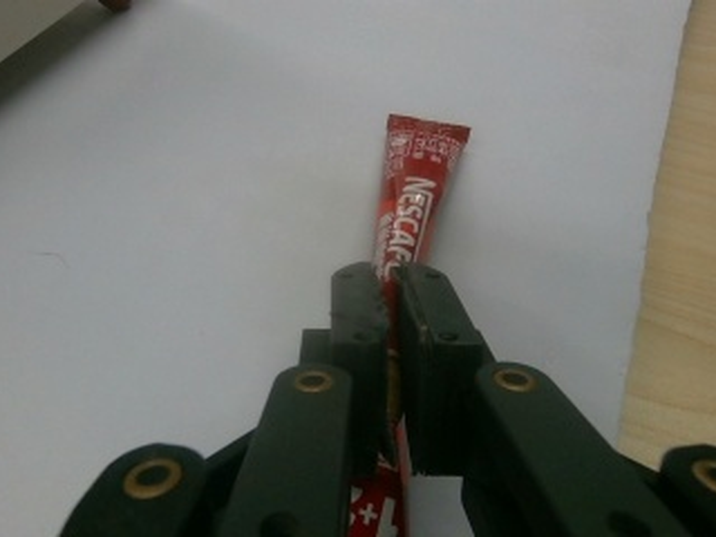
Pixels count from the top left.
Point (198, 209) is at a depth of 15.1 cm.
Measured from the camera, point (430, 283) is 9.5 cm away.
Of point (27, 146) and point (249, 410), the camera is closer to point (249, 410).
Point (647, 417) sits 12.6 cm from the camera.
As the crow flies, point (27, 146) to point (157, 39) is 7.2 cm.
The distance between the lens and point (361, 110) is 17.6 cm.
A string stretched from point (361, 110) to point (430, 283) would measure 10.2 cm.
